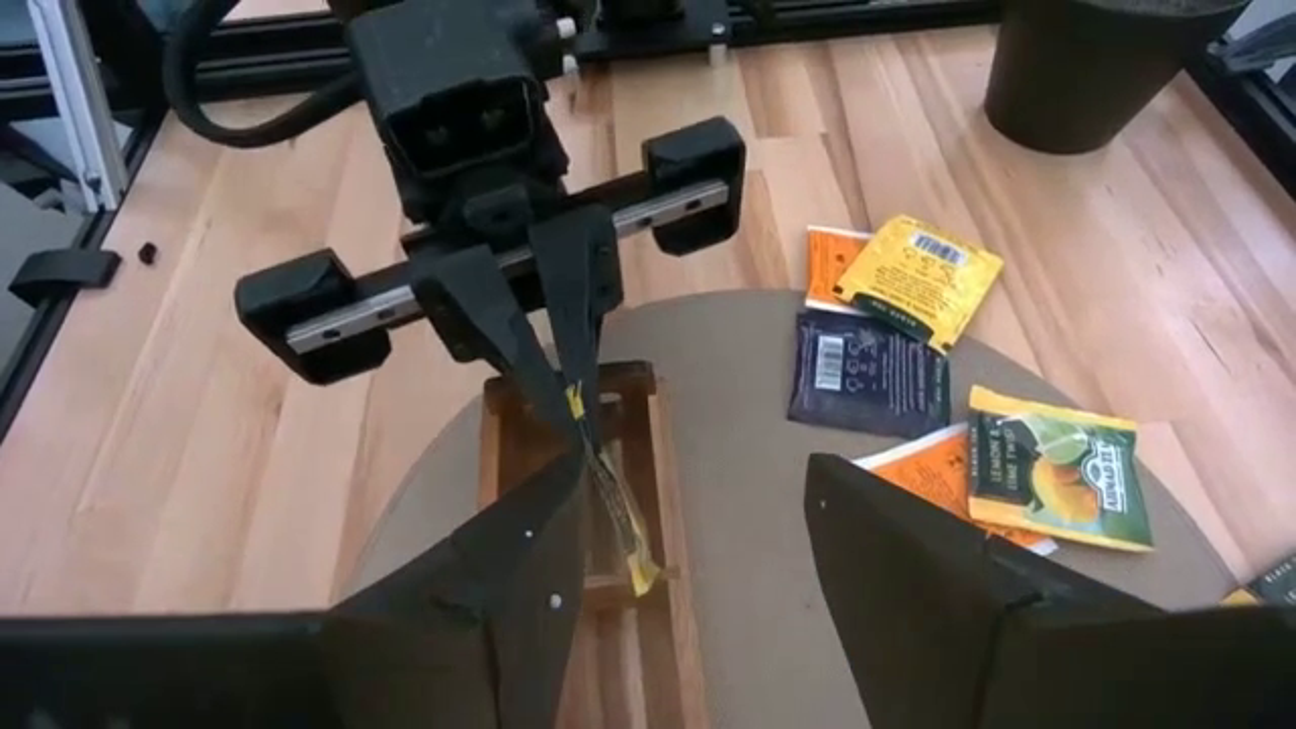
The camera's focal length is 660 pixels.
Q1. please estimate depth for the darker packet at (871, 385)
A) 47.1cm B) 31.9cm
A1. B)

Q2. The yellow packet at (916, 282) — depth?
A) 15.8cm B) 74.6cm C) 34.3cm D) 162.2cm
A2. C)

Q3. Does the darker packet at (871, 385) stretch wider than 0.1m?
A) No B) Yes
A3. A)

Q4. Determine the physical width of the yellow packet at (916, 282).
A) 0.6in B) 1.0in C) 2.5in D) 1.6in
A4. C)

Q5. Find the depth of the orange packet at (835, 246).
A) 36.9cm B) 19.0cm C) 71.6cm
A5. A)

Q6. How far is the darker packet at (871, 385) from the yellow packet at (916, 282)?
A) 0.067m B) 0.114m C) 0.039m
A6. A)

